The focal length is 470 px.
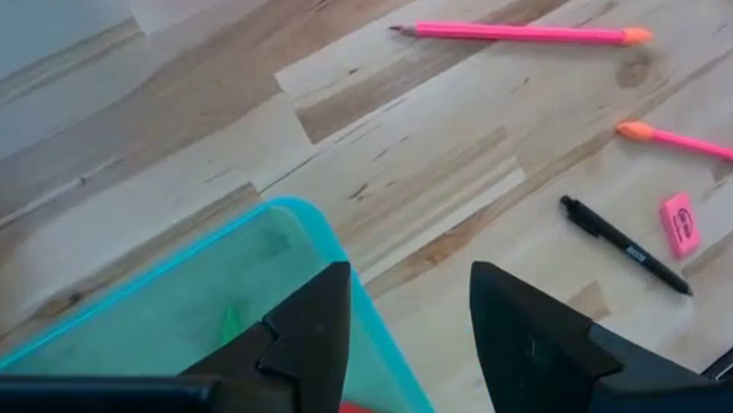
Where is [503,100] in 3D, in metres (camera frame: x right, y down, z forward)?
(0.088, -0.068, 0.298)

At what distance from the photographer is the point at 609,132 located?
1.059ft

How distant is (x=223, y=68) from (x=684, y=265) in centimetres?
36.2

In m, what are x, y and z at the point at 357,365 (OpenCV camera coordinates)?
(-0.006, 0.100, 0.294)

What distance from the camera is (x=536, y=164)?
1.019ft

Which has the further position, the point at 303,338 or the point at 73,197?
the point at 73,197

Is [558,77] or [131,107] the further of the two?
[558,77]

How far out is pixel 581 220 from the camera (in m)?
0.32

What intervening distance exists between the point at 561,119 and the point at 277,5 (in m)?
0.20

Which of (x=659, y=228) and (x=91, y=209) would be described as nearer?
(x=91, y=209)

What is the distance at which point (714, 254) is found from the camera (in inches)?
14.38

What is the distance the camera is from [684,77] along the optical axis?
33.5 centimetres

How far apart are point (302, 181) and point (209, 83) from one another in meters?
0.07

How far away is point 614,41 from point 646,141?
0.08 metres

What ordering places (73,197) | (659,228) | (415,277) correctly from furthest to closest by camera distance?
(659,228), (415,277), (73,197)

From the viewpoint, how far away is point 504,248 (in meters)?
0.31

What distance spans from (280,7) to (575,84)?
7.77 inches

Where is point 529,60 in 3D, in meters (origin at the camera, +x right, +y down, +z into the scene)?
(0.105, -0.094, 0.299)

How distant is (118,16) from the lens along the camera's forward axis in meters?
0.23

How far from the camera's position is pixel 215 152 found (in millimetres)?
255

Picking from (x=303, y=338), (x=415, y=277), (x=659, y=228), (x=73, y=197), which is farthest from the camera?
(x=659, y=228)

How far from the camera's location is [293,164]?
0.27 metres
